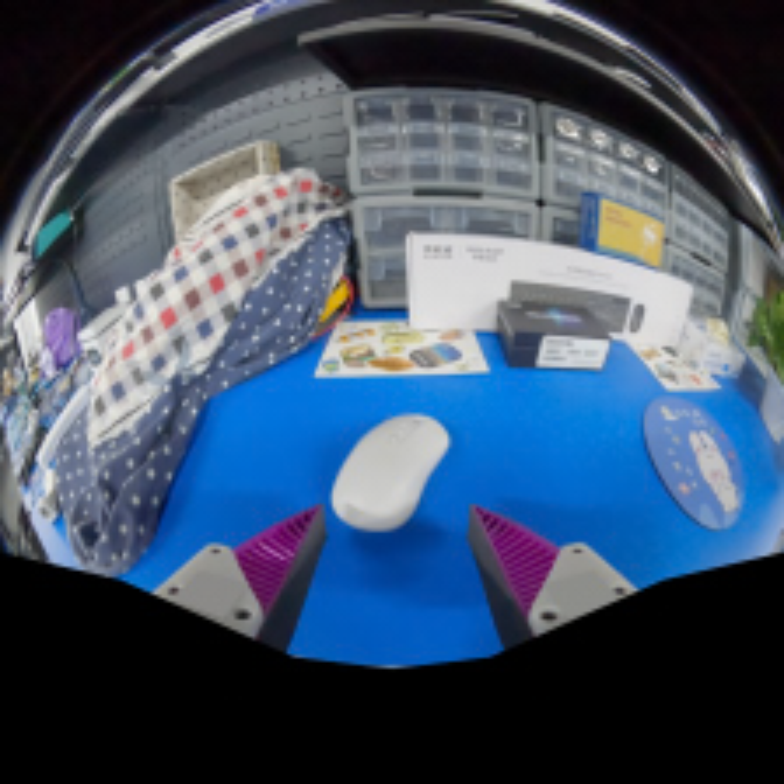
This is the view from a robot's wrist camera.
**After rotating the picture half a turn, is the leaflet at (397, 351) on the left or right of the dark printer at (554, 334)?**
right

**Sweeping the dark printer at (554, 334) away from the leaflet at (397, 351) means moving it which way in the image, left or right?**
right

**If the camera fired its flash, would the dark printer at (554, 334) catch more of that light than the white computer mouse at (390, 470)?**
no

